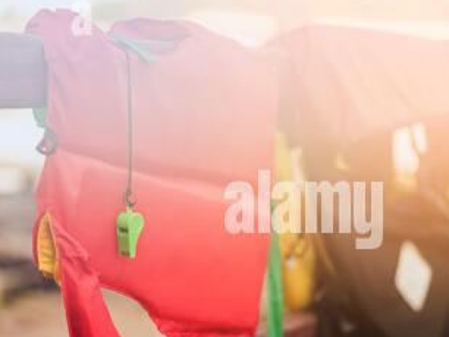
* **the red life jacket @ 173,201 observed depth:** 1.42 m.
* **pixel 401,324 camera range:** 1.79 m.
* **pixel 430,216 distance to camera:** 1.83 m.
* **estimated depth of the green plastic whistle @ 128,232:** 1.35 m.
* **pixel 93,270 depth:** 1.33 m.
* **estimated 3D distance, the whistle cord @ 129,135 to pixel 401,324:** 0.59 m.
